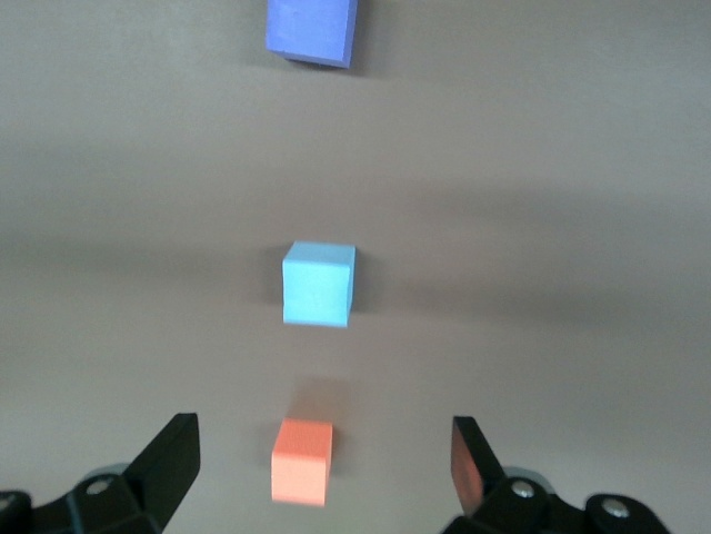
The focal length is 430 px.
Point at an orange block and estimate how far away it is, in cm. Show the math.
Location: (304, 442)
Edge pixels: (272, 459), (330, 465)
Apparent size = √((330 − 272)² + (465 − 459)²) = 58 px
Physical size ≈ 6.2 cm
Distance = focal length × physical size ÷ apparent size = 430 × 6.2 ÷ 58 = 46.0 cm
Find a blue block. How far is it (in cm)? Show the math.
Location: (317, 269)
Edge pixels: (283, 281), (353, 286)
Apparent size = √((353 − 283)² + (286 − 281)²) = 70 px
Physical size ≈ 6.2 cm
Distance = focal length × physical size ÷ apparent size = 430 × 6.2 ÷ 70 = 38.1 cm
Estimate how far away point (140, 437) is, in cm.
53.6
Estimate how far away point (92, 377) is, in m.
0.508
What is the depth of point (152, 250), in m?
0.448
